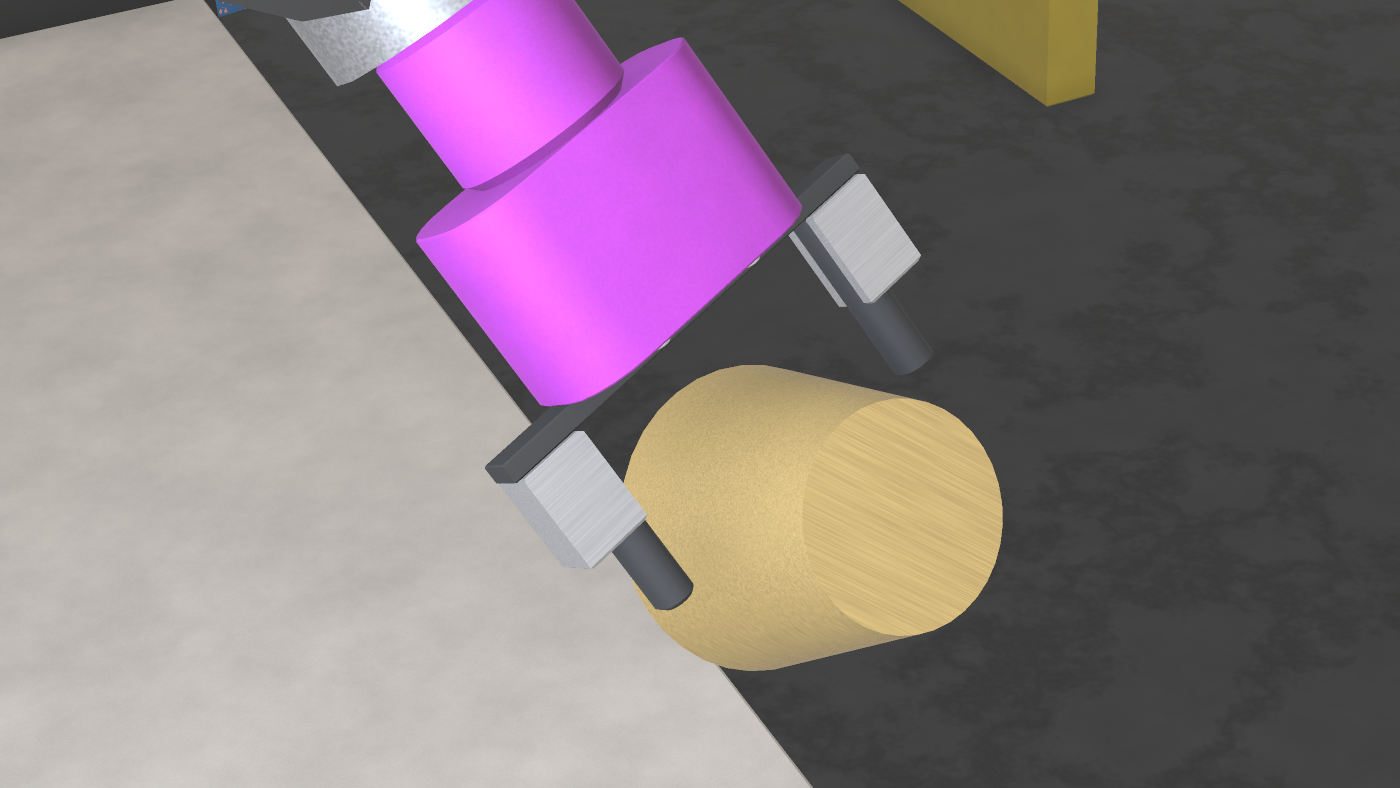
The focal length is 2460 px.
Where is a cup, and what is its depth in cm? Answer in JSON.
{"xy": [812, 515], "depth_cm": 61.6}
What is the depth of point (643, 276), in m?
0.613
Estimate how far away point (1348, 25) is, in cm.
344.8
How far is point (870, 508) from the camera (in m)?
0.624
